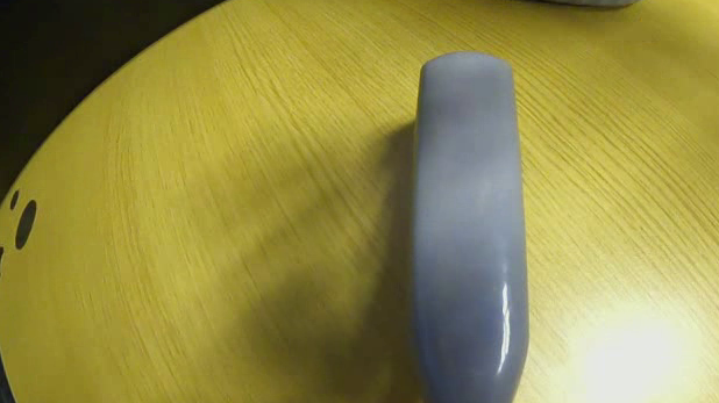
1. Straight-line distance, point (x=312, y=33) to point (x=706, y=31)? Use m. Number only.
0.302
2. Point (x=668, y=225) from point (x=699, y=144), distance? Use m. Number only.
0.066
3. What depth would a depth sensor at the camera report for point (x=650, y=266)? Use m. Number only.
0.113
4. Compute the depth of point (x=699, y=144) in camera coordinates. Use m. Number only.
0.132
